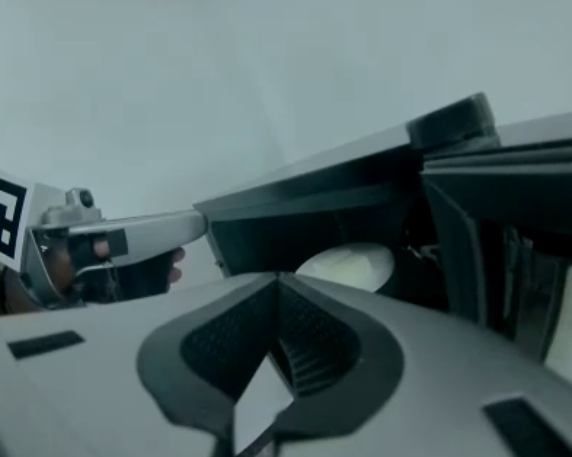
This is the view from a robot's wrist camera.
The image puts the spot at pixel (108, 207) at a depth of 0.491 metres.
Of the spot at pixel (169, 12) and the spot at pixel (402, 98), the camera is closer to the spot at pixel (402, 98).
From the viewpoint of this photo, the spot at pixel (204, 280) is 0.666 metres away.
The range from the camera to the spot at pixel (351, 88) is 0.524 metres.
As far as I can tell, the spot at pixel (361, 128) is 0.574 metres from the camera.
